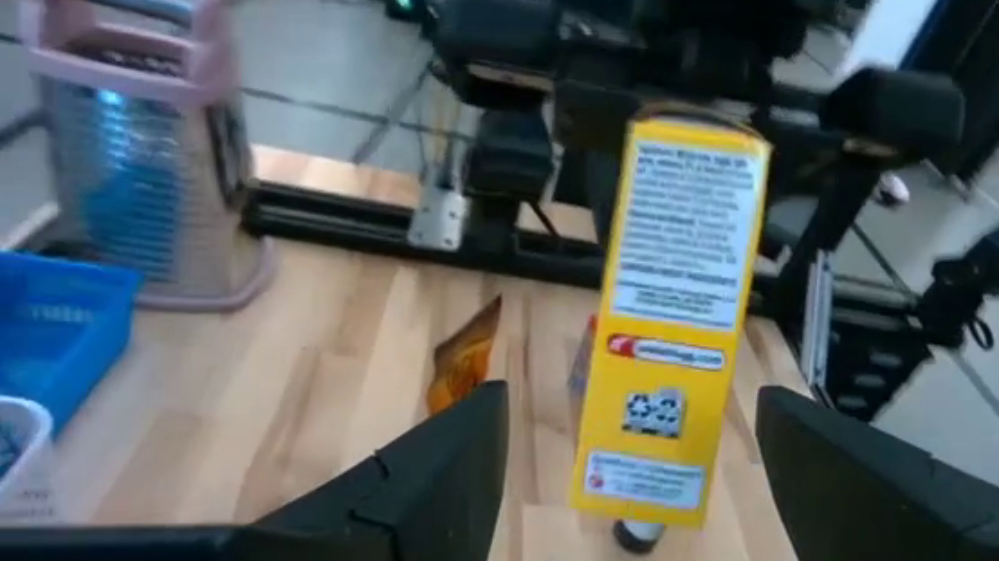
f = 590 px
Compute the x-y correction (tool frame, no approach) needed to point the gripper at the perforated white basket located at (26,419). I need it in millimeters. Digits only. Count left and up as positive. 297, -101
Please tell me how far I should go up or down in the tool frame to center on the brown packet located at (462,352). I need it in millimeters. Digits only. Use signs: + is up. -116
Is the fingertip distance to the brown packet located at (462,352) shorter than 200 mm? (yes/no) no
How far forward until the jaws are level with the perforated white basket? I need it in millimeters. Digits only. 162
